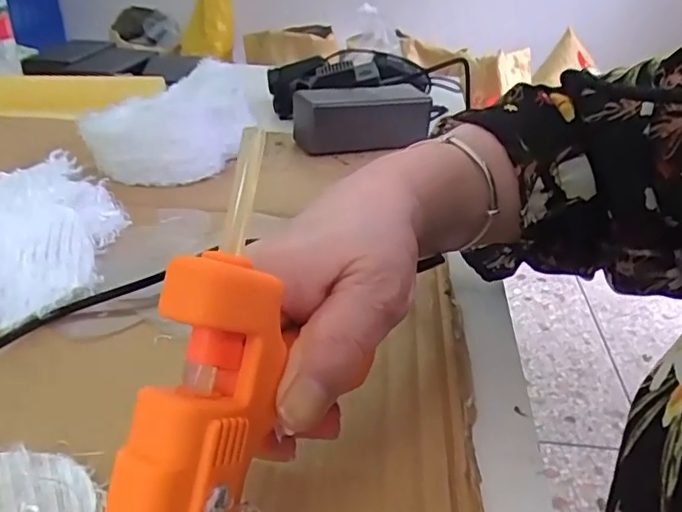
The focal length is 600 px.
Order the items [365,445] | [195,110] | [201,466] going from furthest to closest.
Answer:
[195,110] > [365,445] > [201,466]

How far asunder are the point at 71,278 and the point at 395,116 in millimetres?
348

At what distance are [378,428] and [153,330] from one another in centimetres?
14.0

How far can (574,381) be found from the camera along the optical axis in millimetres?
1515

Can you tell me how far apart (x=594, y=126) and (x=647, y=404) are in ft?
0.497

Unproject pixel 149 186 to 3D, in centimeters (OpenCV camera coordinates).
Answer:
(-16.0, -5.8, 49.7)

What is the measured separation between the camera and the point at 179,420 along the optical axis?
150mm

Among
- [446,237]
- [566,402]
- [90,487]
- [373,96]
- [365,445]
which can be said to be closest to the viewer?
[90,487]

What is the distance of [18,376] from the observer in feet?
0.944

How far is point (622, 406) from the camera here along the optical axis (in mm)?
1446

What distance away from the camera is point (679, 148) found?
270 mm

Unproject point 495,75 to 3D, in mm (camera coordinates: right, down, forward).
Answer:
(637, -744, 2457)

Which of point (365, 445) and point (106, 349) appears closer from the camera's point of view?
point (365, 445)

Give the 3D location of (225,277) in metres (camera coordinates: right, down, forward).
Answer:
(-0.031, 0.006, 0.158)

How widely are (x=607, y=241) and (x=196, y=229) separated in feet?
0.885

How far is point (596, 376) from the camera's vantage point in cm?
153.5

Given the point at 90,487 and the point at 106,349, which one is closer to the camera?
the point at 90,487

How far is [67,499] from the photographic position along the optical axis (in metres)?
0.222

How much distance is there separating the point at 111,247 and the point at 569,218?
284mm

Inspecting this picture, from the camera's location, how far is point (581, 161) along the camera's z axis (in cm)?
31.2

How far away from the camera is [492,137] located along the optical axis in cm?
30.3

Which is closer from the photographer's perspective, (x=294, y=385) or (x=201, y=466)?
(x=201, y=466)

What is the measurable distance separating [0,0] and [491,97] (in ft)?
6.489
